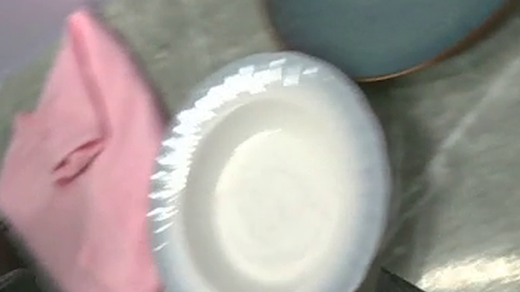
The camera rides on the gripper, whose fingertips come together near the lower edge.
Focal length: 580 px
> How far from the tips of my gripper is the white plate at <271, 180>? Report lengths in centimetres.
approx. 28.3 cm
